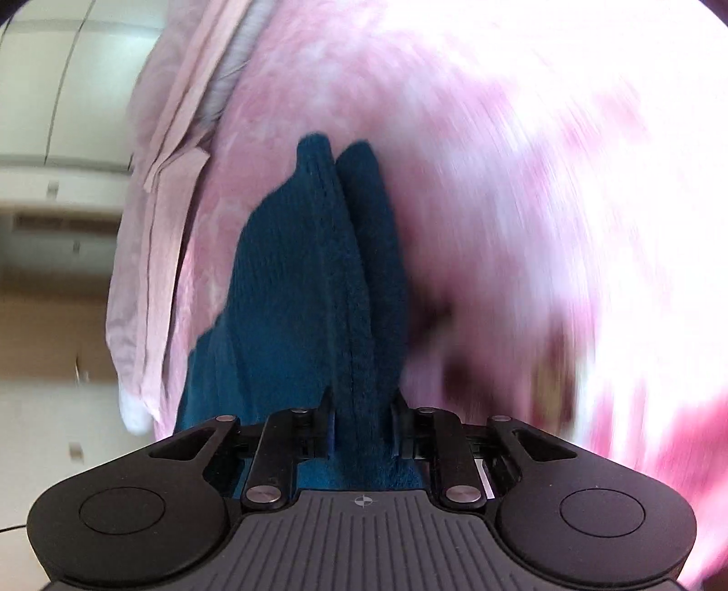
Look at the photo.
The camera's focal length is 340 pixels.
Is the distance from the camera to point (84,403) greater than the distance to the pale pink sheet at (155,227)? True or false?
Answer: true
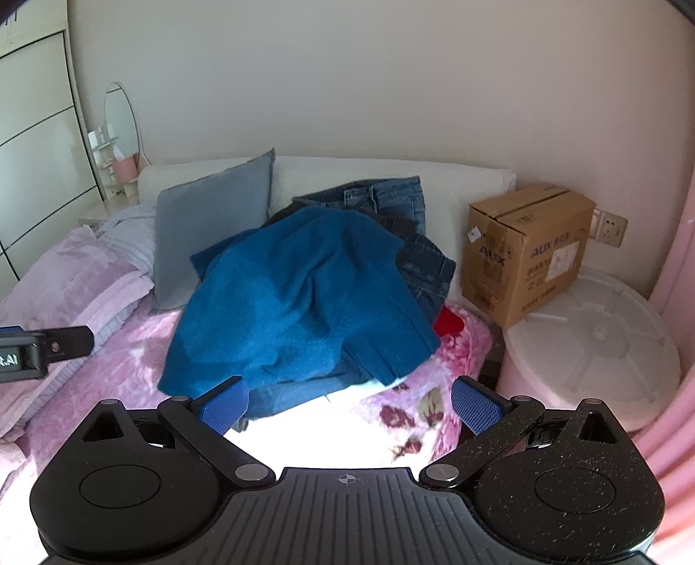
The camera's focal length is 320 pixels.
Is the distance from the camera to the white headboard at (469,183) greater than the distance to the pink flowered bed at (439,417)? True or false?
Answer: true
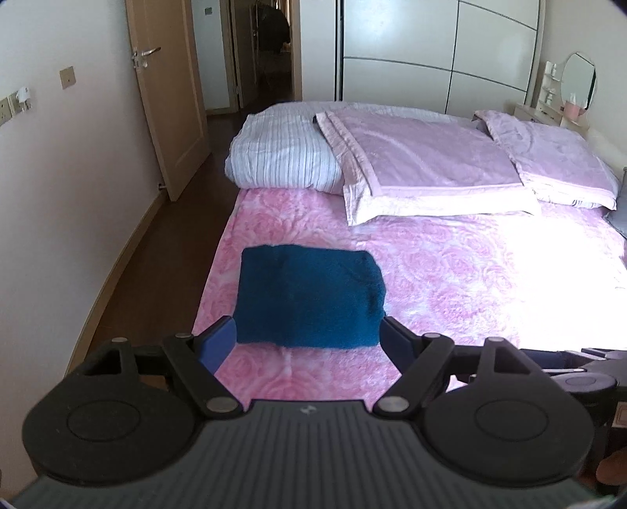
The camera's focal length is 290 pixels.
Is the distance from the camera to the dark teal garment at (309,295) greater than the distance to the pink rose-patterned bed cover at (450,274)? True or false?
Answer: false
